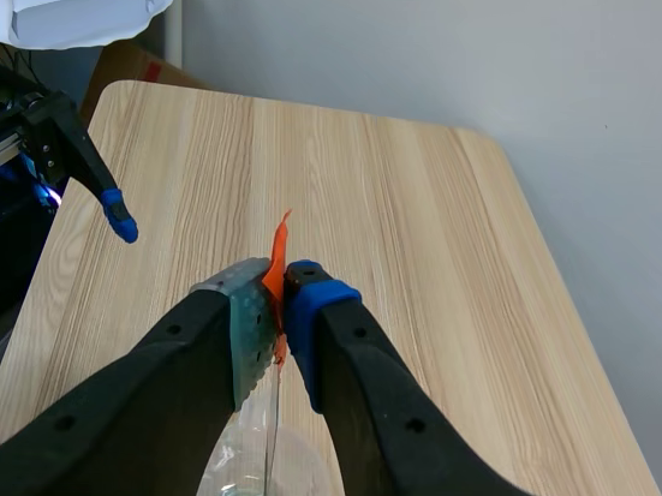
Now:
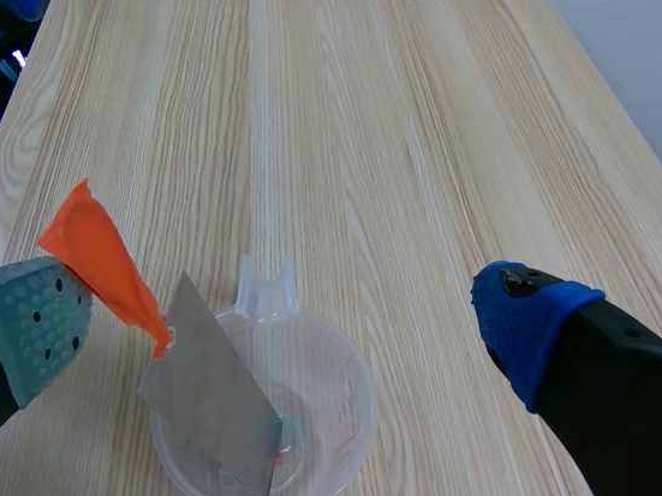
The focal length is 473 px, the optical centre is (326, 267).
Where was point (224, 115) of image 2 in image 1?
[228, 236]
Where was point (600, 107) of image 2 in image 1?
[528, 242]
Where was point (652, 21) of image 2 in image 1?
[575, 169]
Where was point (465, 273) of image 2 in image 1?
hidden
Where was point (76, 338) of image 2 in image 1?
on the gripper
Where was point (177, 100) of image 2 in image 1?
[191, 220]
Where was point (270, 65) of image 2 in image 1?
[268, 192]
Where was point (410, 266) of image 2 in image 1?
hidden
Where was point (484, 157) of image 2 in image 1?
[432, 284]
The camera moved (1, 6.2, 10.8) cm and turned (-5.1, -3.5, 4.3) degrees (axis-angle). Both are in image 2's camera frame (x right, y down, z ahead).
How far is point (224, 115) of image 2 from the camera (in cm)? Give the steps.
Same point in image 1: (228, 236)
Lens distortion: small
With the camera's turn undone = (228, 236) rotated by (5.1, 3.5, -4.3) degrees = (253, 200)
Parallax in y = 200 − 115 = 85 px
Pixels from centre = 200 − 267 = -67 px
Depth = (focal length × move down − pixels from centre × move ahead) / parallax = (473 × 6.2 − (-67) × 10.8) / 85 = (2932.6 − (-723.6)) / 85 = 3656.2 / 85 = 43.0 cm
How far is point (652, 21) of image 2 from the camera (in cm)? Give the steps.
Same point in image 1: (575, 169)
Lens distortion: too large to triangulate
Depth ≈ 58.2 cm
